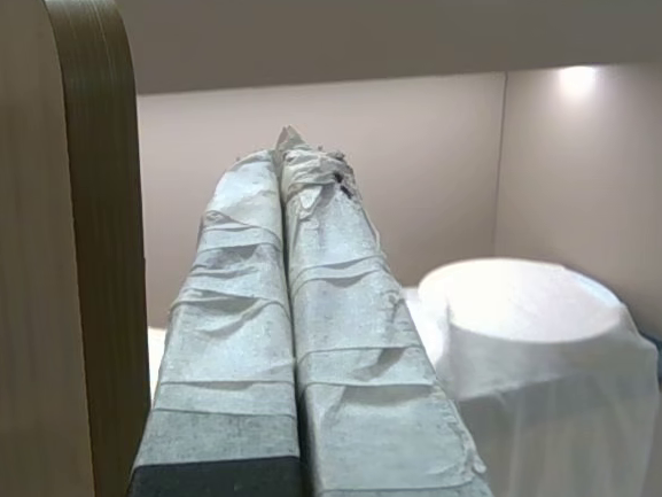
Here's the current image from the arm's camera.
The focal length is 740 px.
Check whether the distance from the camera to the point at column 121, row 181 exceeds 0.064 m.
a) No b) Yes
b
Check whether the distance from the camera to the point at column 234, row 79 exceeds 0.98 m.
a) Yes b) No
b
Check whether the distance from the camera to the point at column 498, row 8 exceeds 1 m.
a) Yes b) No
b
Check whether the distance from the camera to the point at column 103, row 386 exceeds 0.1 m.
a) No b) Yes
b
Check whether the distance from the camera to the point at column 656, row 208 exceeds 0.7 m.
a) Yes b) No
a
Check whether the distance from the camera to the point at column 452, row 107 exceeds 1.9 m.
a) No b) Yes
a
